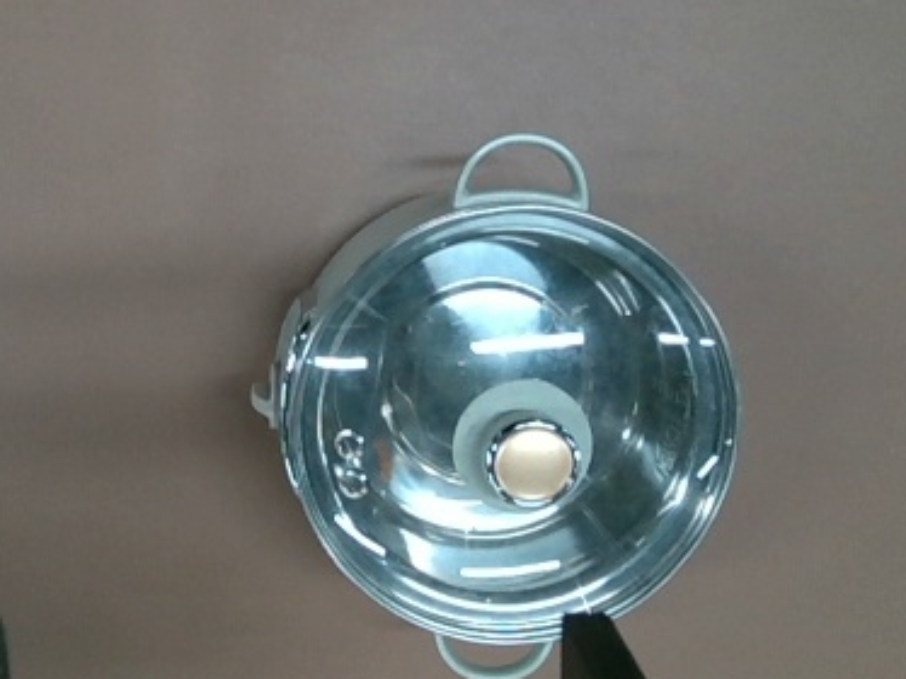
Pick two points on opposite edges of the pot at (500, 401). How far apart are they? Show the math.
Physical size: about 24.1 cm
Edge pixels: (338, 562), (669, 264)
Size in pixels = sqrt((669 - 338)^2 + (562 - 264)^2) = 445 px
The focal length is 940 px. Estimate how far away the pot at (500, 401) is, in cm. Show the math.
Depth = focal length * physical size / size in pixels = 940 * 24.1 / 445 = 50.9 cm
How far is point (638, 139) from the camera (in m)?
0.612
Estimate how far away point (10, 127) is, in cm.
60.6
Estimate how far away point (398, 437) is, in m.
0.592
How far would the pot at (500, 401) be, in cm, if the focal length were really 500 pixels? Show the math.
Depth = focal length * physical size / size in pixels = 500 * 24.1 / 445 = 27.1 cm
